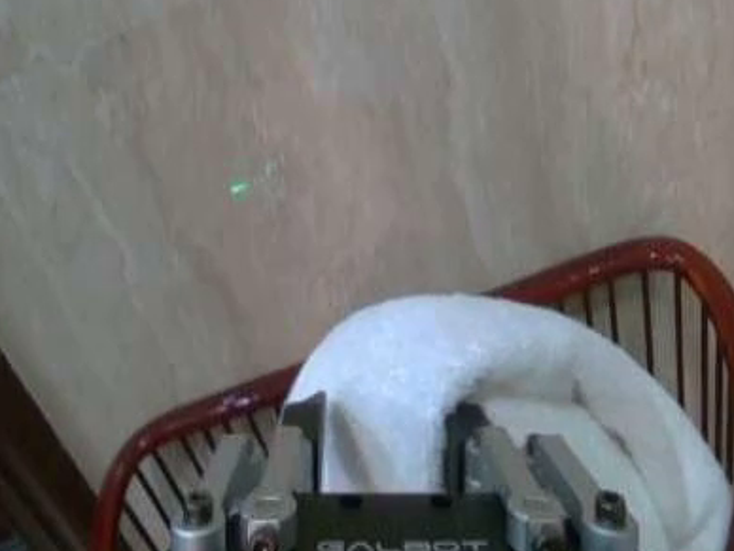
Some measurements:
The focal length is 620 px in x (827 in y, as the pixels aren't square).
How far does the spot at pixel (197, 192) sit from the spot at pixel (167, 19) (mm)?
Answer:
74
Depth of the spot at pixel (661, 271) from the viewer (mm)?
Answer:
354
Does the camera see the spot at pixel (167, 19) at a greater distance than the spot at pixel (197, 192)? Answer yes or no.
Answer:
No
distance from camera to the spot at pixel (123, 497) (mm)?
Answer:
396
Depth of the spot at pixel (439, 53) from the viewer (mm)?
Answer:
302
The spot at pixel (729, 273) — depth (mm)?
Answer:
369
